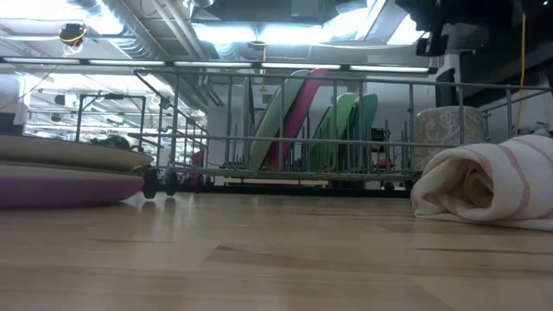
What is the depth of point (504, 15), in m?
0.475
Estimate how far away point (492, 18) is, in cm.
47.8
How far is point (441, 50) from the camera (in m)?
0.461
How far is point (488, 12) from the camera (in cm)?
46.8
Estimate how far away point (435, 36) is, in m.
0.479
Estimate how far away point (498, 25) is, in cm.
49.3
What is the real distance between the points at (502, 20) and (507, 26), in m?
0.014
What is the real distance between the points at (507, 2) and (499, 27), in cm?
3.9
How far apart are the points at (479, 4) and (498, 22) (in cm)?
6.6
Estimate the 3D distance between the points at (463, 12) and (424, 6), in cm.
7.5
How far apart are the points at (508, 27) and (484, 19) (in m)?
0.043
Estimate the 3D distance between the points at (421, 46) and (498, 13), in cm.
12.4
